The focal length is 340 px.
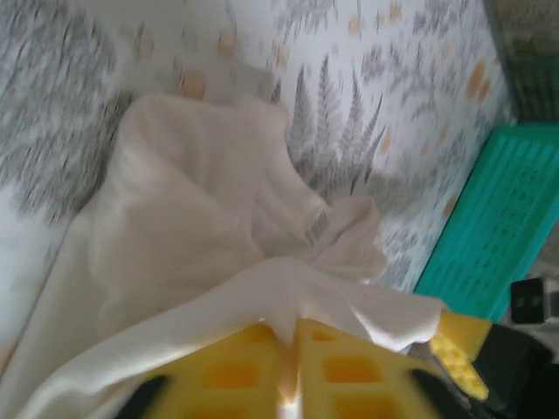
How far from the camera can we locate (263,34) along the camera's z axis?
156mm

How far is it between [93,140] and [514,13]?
0.429 meters

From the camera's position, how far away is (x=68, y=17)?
105mm

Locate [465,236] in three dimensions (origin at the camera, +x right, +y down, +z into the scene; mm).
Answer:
(257, 38, 476)

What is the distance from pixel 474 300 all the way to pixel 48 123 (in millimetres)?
501

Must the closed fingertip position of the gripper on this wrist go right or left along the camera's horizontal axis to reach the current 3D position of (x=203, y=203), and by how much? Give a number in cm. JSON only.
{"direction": "left", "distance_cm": 3.6}

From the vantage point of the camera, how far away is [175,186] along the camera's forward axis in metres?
0.136

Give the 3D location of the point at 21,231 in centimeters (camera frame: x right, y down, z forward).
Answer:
(-9.3, 0.8, 12.0)

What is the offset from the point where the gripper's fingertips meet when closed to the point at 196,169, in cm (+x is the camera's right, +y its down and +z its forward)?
(-4.0, -5.2, 5.5)

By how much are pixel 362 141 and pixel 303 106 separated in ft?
0.246

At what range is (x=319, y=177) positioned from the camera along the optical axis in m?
0.232

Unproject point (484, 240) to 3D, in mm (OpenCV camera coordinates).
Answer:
(273, 41, 456)

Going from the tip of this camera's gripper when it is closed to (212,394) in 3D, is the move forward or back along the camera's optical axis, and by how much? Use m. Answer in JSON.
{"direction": "back", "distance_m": 0.036}

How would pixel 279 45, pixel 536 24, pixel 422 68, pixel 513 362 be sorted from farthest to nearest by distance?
pixel 536 24 > pixel 422 68 > pixel 513 362 > pixel 279 45

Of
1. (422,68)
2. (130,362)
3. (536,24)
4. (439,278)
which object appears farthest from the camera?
(439,278)

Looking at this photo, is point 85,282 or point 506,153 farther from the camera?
point 506,153

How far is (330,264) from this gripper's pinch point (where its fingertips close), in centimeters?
15.4

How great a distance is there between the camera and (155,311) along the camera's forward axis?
0.145 metres

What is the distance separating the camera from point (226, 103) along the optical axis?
0.515 ft

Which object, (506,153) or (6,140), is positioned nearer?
(6,140)

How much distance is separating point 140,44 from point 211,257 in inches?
3.53

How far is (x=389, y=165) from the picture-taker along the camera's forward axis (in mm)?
297

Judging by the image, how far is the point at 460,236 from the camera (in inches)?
18.89

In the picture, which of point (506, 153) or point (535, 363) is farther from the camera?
point (506, 153)

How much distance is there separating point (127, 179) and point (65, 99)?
33mm

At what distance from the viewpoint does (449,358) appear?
0.264 metres

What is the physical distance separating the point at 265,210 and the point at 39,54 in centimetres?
12.0
